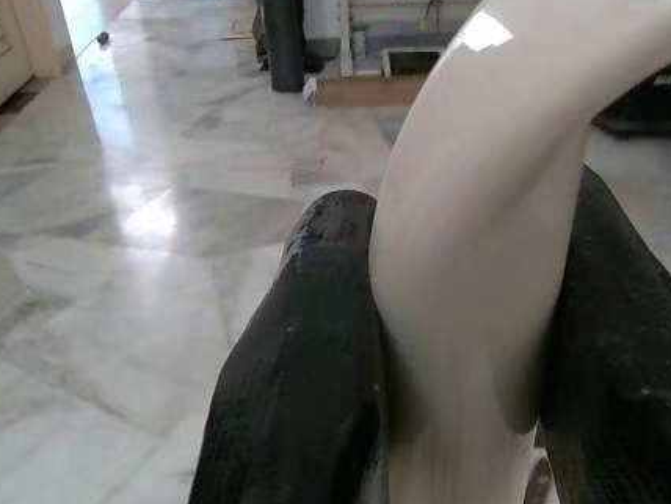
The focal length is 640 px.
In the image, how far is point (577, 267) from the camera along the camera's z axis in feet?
0.22

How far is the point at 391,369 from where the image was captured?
0.07 meters

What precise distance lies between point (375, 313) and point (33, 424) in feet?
3.81

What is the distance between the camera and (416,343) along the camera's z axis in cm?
6.7

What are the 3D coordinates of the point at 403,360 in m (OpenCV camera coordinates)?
(0.008, 0.012, 0.070)

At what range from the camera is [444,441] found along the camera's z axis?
0.253 feet

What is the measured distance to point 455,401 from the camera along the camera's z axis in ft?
0.24

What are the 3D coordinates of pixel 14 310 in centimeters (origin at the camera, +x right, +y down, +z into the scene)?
(-65.1, 11.6, 134.5)

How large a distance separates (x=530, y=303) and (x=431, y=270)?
0.01 m

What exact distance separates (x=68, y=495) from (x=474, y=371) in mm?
1047

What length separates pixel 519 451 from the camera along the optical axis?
88 mm

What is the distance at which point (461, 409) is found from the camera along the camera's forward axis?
2.87 inches

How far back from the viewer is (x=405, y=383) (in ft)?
0.24

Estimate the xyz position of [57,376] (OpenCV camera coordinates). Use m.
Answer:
(-0.494, 0.219, 1.177)

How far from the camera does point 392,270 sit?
0.212 ft
